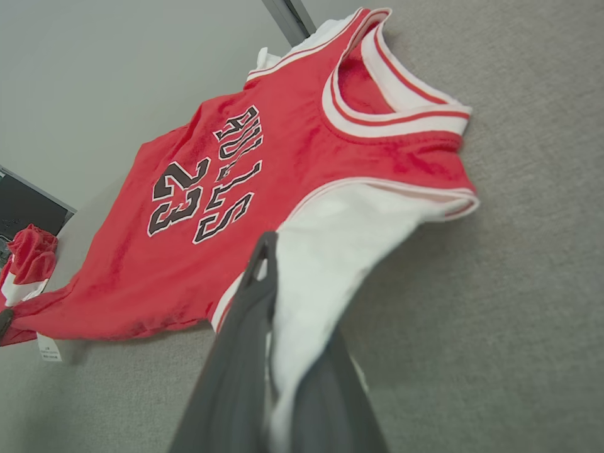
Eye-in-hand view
Input: Check whether the distance from the camera to the spot at (313, 20) is below 90 centimeters.
Output: yes
Input: Determine whether the spot at (42, 319) or the spot at (377, 318) is closer to the camera. Tell me briefly.
Output: That's the spot at (377, 318).
Input: Which lies at a shorter distance from the camera: the spot at (74, 30) or the spot at (46, 425)? Tell me briefly.
Output: The spot at (46, 425) sits closer.
Input: For this image, determine the depth of the spot at (60, 436). Answer in cm. Tell me briefly.
Output: Roughly 24.6 centimeters from the viewpoint.
Input: Distance of the spot at (318, 129) from camera < 13 centimeters?
Output: no
